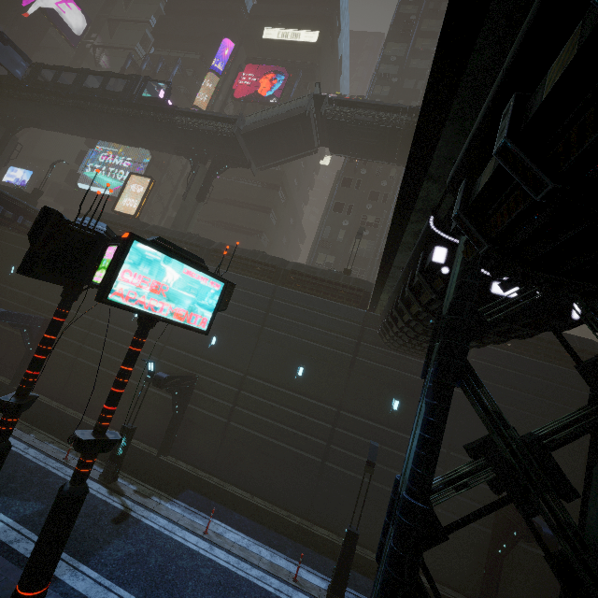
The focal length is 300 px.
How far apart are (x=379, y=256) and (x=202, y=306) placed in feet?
78.1

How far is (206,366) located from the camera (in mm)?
18922

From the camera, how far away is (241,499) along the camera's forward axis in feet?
52.3

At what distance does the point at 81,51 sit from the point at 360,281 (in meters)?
68.0

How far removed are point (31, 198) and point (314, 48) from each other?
3650 centimetres

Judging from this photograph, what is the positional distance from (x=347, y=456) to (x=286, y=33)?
48.5 m

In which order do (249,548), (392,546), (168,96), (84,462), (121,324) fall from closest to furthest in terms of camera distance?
(392,546) → (84,462) → (249,548) → (121,324) → (168,96)

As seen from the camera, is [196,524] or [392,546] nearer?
[392,546]

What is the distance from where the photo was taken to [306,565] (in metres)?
12.5

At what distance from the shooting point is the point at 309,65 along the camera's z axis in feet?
120

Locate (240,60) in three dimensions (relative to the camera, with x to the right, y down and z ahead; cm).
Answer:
(-895, -3660, 4584)

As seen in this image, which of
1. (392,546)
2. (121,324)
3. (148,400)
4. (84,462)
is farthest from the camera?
(121,324)

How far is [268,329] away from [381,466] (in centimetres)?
989

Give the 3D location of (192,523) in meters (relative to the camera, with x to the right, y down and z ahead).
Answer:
(-4.51, 9.55, 12.70)

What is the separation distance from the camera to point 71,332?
21203 mm

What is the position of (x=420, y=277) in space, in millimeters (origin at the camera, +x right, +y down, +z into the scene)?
(2713, -471, 6703)

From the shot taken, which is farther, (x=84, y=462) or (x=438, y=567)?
(x=438, y=567)

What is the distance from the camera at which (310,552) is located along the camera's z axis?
1348 cm

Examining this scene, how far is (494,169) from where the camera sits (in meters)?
3.36

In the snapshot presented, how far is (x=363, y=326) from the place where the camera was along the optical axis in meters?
18.3

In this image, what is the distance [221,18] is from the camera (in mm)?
43406

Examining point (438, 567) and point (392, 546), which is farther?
point (438, 567)

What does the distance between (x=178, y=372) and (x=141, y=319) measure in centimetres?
1177
